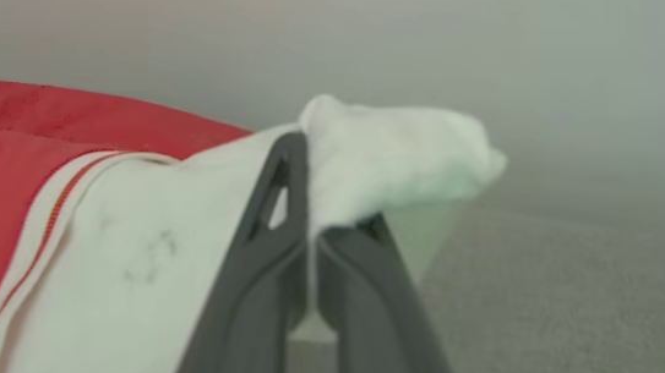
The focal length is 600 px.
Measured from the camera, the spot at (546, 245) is 294 mm away.
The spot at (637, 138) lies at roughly 447 mm from the camera.
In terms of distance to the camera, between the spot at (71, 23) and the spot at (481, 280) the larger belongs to the spot at (71, 23).
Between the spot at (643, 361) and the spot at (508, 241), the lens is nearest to the spot at (643, 361).
